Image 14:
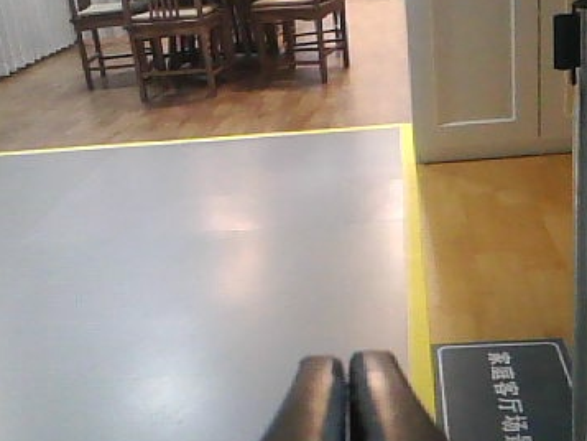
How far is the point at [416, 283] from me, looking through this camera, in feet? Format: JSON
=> {"value_ft": 6.8}
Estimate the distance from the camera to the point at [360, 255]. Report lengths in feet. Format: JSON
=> {"value_ft": 7.5}
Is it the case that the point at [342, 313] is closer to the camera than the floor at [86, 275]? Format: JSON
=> {"value": true}
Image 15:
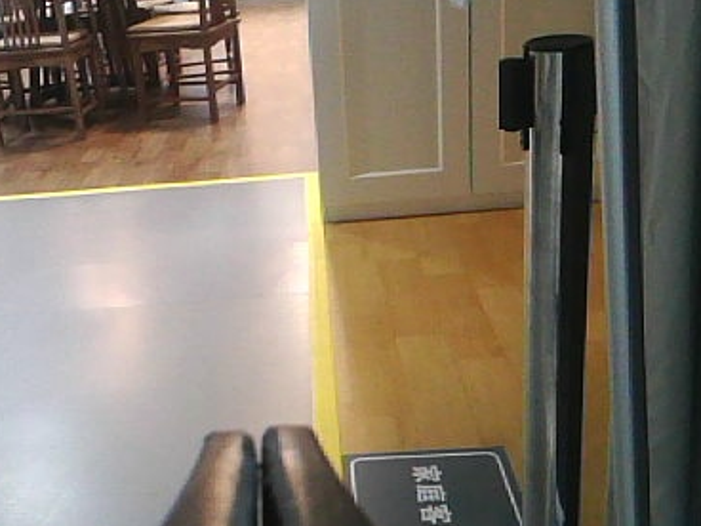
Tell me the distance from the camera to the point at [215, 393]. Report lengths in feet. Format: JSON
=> {"value_ft": 6.3}
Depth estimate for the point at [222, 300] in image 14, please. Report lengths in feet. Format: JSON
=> {"value_ft": 7.0}
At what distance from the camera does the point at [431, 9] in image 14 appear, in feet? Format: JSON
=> {"value_ft": 9.1}
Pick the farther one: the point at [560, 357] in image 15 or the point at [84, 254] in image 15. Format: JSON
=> {"value": "point at [84, 254] in image 15"}
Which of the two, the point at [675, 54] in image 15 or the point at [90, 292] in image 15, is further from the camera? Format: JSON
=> {"value": "point at [90, 292] in image 15"}
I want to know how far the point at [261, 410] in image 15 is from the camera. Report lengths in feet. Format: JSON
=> {"value_ft": 6.1}
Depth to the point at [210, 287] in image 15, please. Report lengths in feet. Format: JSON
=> {"value_ft": 8.1}
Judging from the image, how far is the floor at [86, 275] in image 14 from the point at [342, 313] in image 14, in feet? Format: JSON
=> {"value_ft": 2.8}
